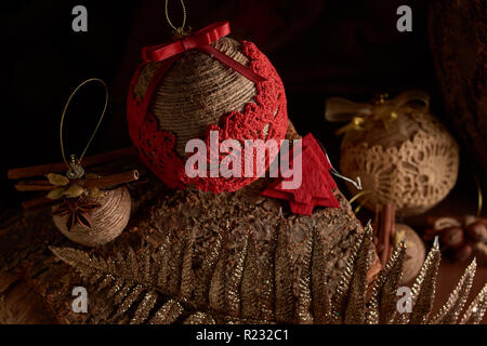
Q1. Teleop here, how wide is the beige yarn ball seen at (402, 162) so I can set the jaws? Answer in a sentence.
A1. Edge to edge, the beige yarn ball seen at (402, 162) spans 3.0 inches.

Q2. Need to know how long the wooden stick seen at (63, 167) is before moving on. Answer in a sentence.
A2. The real-world length of the wooden stick seen at (63, 167) comes to approximately 2.9 inches.

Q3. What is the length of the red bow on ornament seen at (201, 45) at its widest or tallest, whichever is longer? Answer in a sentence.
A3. Judging from the image, the red bow on ornament seen at (201, 45) is about 2.5 inches long.

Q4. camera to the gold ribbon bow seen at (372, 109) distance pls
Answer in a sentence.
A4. The gold ribbon bow seen at (372, 109) appears at a camera distance of 18.8 inches.

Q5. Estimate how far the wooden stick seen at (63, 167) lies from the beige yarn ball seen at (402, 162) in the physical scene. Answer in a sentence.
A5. Measured in 3D, the distance from the beige yarn ball seen at (402, 162) to the wooden stick seen at (63, 167) is 8.2 inches.

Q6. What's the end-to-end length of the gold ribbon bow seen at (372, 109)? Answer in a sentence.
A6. Measured along its longest side, the gold ribbon bow seen at (372, 109) is about 2.7 inches.

